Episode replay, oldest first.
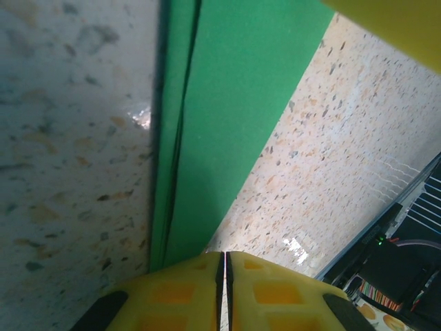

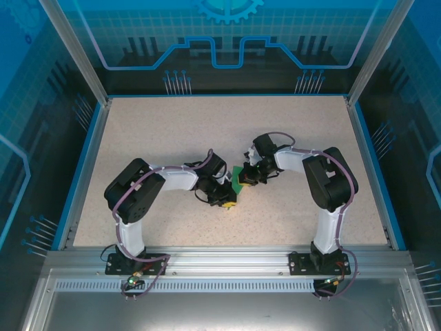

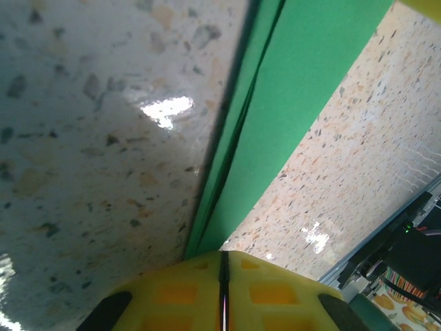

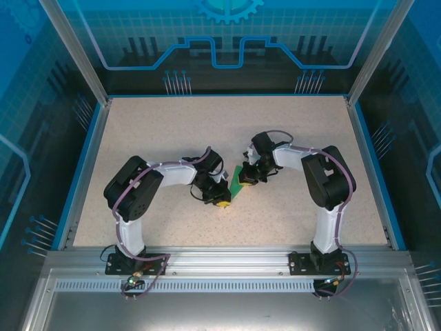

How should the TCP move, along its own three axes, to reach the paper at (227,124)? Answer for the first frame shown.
right: 0 millimeters / up: 53 millimeters / back: 7 millimeters

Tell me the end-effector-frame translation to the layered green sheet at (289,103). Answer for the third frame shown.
right: 16 millimeters / up: 56 millimeters / forward: 1 millimeter

